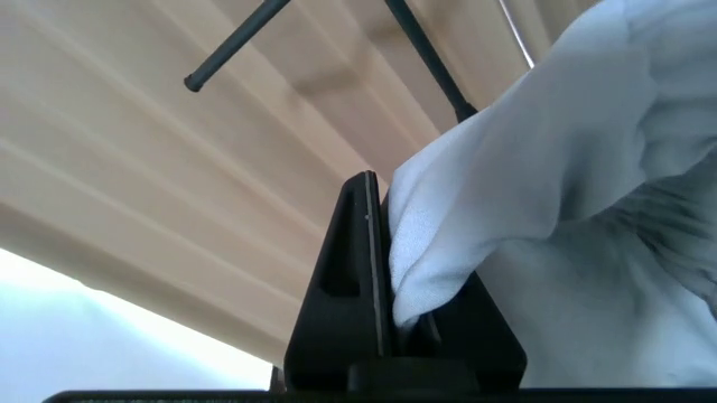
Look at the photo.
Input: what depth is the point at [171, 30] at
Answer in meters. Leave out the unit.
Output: 0.603
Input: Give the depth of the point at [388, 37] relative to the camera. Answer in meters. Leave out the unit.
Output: 0.613
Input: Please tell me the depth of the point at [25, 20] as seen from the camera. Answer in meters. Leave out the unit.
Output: 0.590
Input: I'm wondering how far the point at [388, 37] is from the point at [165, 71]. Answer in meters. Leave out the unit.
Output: 0.402
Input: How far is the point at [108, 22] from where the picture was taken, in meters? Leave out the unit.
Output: 0.592
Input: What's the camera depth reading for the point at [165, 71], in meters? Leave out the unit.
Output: 0.649
